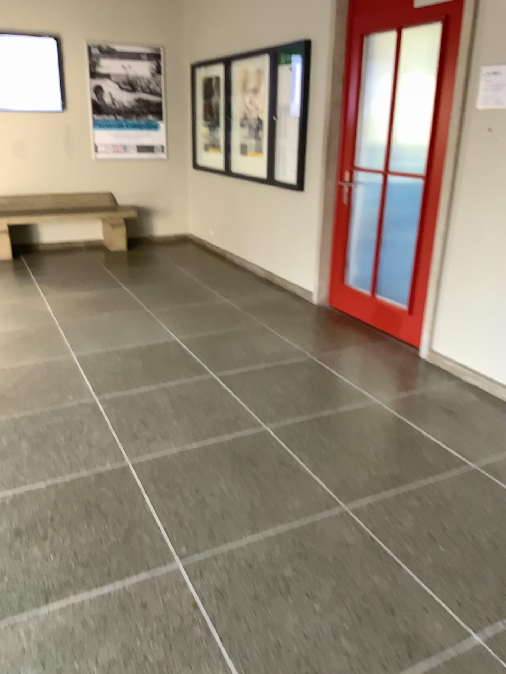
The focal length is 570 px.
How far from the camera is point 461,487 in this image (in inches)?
93.6

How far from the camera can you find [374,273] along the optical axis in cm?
412

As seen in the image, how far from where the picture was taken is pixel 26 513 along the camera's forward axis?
219 centimetres

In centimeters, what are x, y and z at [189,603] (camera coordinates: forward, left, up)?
(179, 20, -85)

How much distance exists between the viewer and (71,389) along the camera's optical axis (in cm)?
319

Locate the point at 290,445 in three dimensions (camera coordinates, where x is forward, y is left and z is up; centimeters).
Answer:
(268, -17, -52)

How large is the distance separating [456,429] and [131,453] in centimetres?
159

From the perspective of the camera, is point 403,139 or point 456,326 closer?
point 456,326

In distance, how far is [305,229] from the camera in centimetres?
472

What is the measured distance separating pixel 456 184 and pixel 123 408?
2.23 metres

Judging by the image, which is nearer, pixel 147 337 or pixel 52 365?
pixel 52 365

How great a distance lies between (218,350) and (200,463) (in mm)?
1335

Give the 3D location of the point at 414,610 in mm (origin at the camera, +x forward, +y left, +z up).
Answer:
(1768, -498, -860)

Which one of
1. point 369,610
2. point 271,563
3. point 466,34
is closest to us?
point 369,610

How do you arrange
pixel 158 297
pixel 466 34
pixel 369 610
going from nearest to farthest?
pixel 369 610, pixel 466 34, pixel 158 297

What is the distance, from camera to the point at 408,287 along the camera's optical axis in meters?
3.79

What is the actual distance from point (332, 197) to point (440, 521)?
2.82 meters

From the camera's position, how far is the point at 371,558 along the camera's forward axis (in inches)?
78.0

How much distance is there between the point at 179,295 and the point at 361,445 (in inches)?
104

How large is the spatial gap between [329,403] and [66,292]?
2856 millimetres

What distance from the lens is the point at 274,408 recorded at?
303cm

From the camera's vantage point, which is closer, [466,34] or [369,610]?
[369,610]

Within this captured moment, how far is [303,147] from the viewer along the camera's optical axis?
4.59m
